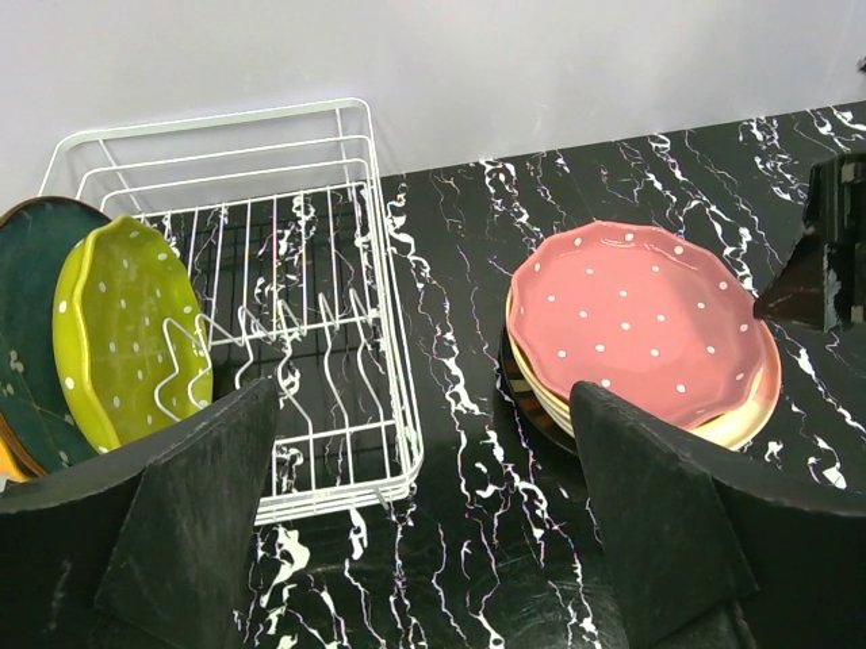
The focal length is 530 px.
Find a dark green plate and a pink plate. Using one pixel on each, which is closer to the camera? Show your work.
Dark green plate: at (41, 229), depth ≈ 34.1 cm
Pink plate: at (624, 307), depth ≈ 43.3 cm
Compare the depths: 34.1 < 43.3
Closer: dark green plate
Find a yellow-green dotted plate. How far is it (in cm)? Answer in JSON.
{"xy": [125, 284], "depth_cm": 38.1}
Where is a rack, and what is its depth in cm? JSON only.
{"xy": [263, 199], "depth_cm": 61.6}
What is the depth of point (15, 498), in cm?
6.7
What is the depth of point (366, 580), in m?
0.394
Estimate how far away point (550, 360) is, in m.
0.407
